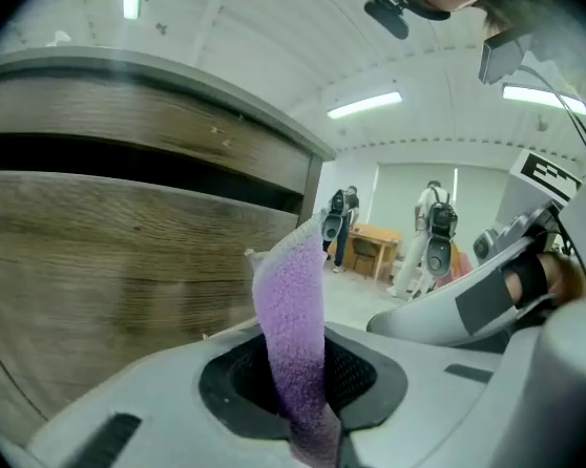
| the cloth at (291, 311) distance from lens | 0.063 m. |
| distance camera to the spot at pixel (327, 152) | 0.180 m. |
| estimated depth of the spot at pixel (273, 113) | 0.127 m. |
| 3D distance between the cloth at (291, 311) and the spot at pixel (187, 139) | 0.136 m. |
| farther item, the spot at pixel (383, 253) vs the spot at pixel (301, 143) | The spot at pixel (383, 253). |
